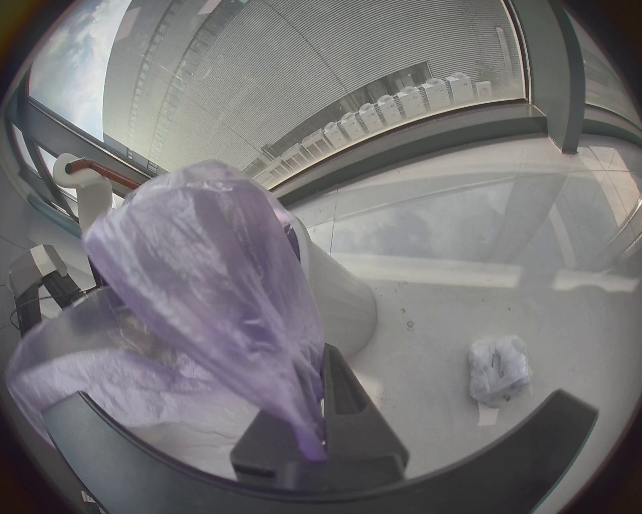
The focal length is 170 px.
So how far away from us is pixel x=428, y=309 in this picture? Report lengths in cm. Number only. 26.3
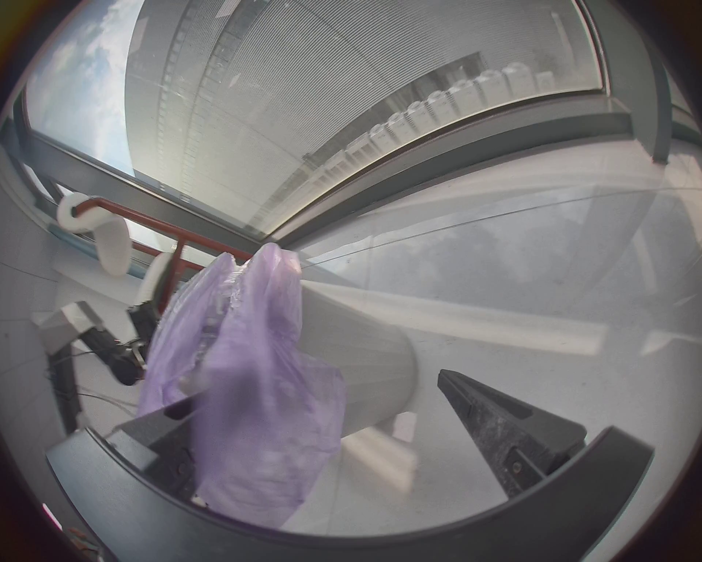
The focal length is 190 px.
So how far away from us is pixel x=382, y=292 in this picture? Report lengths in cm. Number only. 36.9
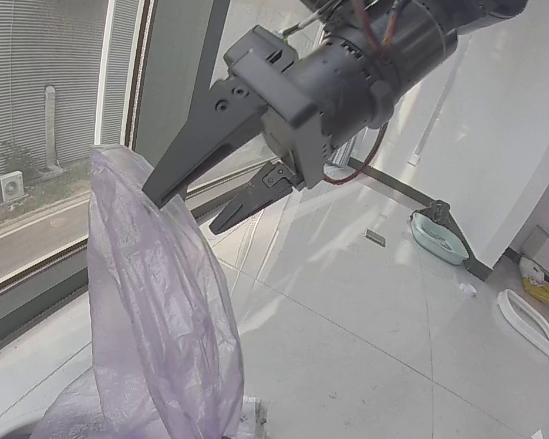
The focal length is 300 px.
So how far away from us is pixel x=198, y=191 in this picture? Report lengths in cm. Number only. 118.5
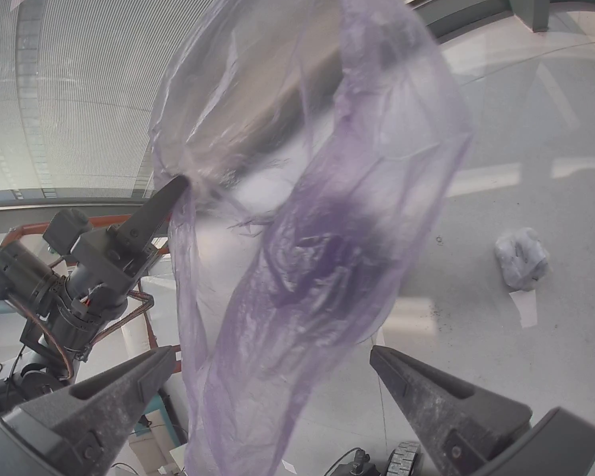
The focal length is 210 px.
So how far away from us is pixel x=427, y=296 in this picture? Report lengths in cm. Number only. 38.1
